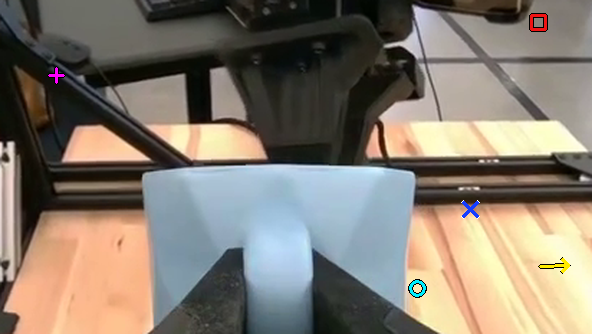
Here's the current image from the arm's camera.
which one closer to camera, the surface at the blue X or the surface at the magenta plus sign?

Closer: the surface at the magenta plus sign

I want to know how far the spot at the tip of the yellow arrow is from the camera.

Around 567 millimetres.

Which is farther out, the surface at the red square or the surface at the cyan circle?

The surface at the red square sits farther back.

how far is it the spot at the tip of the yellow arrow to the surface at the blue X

Approximately 119 millimetres.

